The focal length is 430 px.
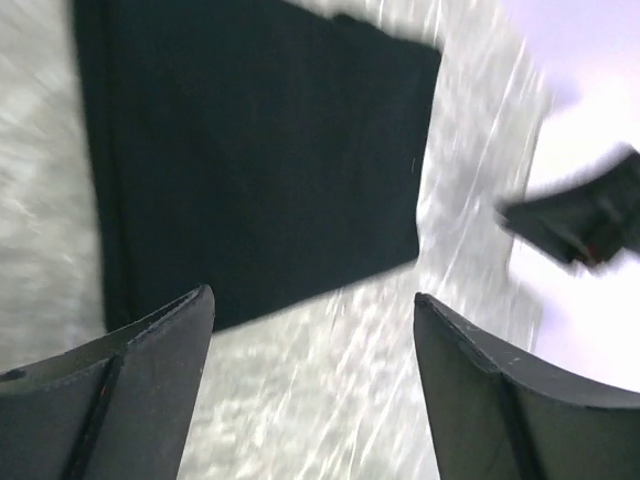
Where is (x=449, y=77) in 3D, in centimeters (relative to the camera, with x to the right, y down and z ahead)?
(15.2, -18.9, 50.3)

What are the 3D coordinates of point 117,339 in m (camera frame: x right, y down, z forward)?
(-0.046, 0.022, 0.098)

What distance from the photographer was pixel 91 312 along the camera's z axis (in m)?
0.251

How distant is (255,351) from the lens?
0.339 m

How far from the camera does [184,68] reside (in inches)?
10.61

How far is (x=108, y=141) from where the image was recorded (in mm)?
244

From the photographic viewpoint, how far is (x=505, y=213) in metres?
0.402

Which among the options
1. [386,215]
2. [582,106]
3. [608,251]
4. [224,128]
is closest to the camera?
[224,128]

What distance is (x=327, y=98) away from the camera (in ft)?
1.174

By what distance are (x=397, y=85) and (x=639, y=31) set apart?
402mm

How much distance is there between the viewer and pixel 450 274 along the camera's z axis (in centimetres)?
54.9

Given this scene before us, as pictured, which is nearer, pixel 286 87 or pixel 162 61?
pixel 162 61

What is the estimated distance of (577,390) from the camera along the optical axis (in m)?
0.068

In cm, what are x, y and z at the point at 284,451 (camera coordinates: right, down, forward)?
(-3.1, 18.4, 37.1)

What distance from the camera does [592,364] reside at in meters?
0.776

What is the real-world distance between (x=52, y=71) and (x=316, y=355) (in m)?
0.285

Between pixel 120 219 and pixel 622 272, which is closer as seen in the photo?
pixel 120 219

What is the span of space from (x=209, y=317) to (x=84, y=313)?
146 mm

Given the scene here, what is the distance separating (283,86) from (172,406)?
0.264 meters

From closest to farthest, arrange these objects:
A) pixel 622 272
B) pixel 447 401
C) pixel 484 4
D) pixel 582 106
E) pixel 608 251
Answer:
pixel 447 401 → pixel 608 251 → pixel 484 4 → pixel 582 106 → pixel 622 272

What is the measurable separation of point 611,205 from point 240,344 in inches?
12.62

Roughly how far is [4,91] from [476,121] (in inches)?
19.85

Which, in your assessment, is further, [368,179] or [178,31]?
[368,179]
